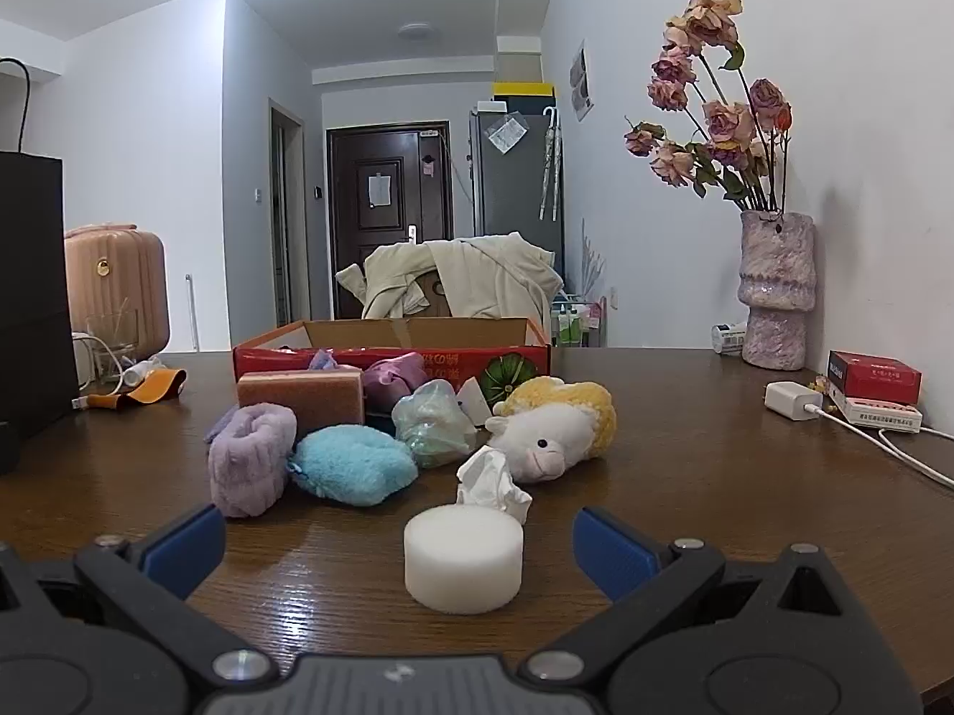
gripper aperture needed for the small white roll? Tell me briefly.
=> 5.3 cm wide.
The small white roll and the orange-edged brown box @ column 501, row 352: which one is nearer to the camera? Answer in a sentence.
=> It looks like the small white roll is nearer.
